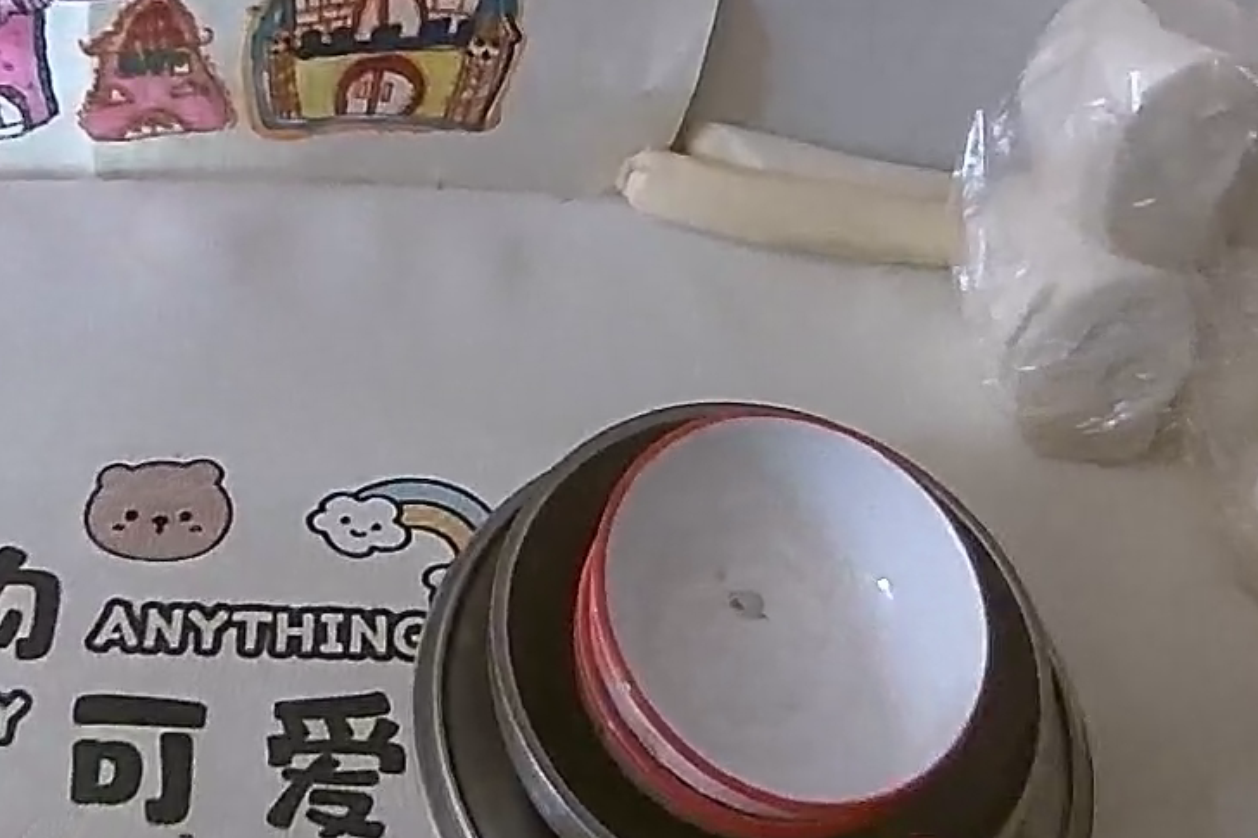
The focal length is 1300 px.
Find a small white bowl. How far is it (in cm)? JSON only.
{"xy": [790, 610], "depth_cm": 29.6}
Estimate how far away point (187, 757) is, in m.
0.312
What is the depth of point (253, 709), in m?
0.322
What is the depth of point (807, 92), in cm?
41.6
